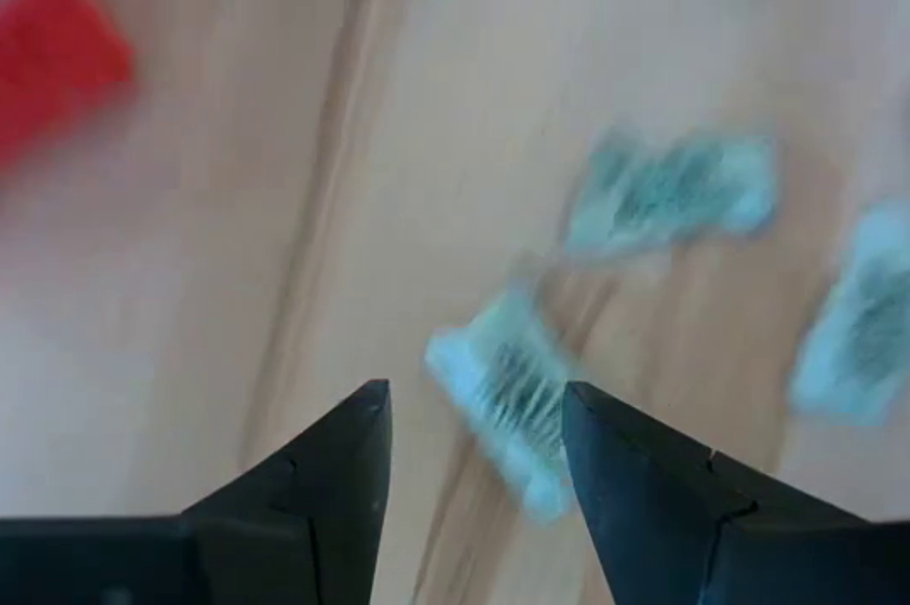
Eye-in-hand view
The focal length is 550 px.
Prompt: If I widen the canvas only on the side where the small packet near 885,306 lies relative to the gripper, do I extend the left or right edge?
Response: right

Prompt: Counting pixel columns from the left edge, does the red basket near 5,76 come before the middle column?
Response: yes

